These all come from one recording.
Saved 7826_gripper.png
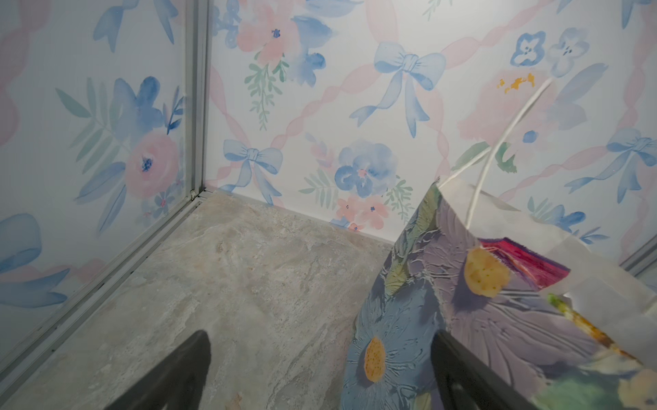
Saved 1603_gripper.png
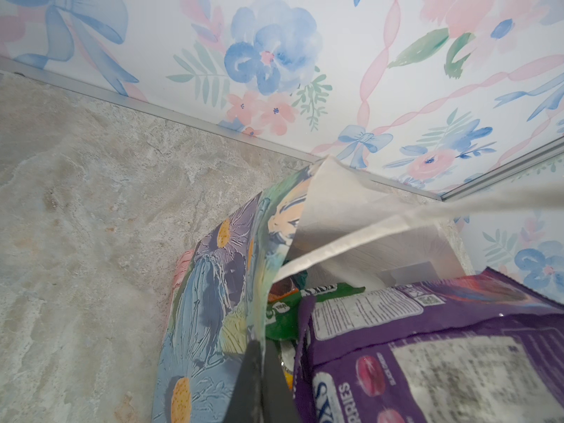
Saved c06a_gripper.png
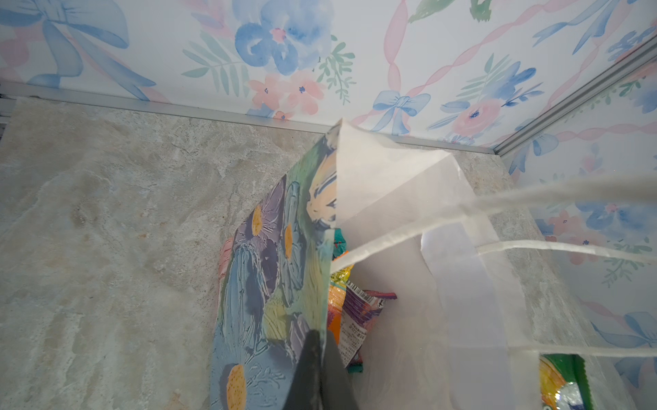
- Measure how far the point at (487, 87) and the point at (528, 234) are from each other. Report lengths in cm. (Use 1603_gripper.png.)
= 46.4
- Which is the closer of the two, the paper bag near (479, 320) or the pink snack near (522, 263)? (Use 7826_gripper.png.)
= paper bag
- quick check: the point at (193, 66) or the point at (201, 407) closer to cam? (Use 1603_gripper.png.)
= point at (201, 407)
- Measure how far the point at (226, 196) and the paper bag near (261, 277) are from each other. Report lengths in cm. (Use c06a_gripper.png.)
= 25.2
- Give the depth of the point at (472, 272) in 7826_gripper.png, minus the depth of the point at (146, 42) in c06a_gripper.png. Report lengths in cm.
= -18.8
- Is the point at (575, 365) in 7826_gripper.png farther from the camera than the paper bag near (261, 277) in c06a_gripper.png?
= No.
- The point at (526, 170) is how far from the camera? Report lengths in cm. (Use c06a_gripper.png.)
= 76.8
